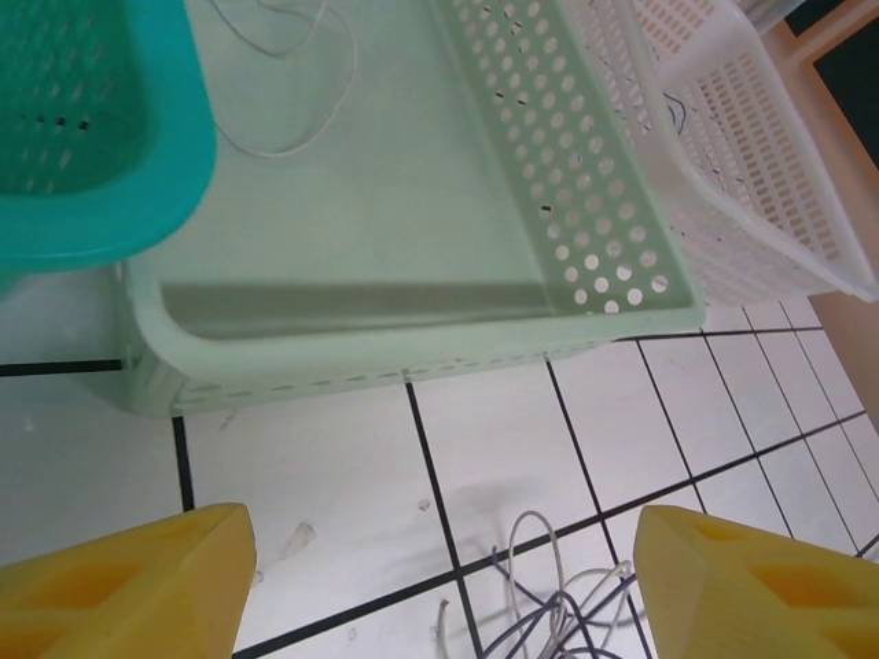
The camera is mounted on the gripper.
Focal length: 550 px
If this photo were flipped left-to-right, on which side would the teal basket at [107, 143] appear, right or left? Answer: right
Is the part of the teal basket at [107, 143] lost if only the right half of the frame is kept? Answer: yes
